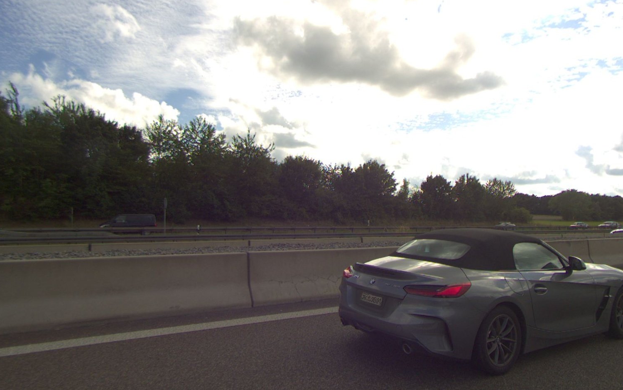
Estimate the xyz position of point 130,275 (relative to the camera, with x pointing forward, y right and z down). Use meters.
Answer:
(5.70, -2.53, 1.09)

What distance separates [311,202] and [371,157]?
14733mm

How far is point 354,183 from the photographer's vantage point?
6080 cm

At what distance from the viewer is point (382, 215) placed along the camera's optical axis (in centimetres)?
6120

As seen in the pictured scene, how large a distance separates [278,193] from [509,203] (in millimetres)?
46530

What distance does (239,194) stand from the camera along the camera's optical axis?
169 feet

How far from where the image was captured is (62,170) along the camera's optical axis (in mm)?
43377

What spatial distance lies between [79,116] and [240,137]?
18.0 metres

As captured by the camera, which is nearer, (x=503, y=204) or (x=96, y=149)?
(x=96, y=149)

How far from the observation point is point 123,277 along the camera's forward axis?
5658 mm

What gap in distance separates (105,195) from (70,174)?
533 cm

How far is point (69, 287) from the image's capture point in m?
5.29

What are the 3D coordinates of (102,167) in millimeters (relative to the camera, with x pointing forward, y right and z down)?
(43061, -21876, -2766)

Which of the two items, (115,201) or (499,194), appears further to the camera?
(499,194)

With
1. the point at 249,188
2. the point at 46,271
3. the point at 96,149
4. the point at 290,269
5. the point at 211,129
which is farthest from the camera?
the point at 249,188

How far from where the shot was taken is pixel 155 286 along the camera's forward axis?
581 centimetres

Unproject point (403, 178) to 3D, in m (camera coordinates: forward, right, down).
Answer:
(69.35, 15.52, -2.62)

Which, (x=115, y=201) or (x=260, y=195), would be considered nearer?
(x=115, y=201)

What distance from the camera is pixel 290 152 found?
5714 centimetres

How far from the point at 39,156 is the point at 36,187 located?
6102mm

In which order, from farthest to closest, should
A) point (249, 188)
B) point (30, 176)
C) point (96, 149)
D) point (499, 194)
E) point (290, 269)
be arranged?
point (499, 194) → point (249, 188) → point (96, 149) → point (30, 176) → point (290, 269)

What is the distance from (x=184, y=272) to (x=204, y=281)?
0.33 meters

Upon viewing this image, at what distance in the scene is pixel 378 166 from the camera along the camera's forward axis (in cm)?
6197
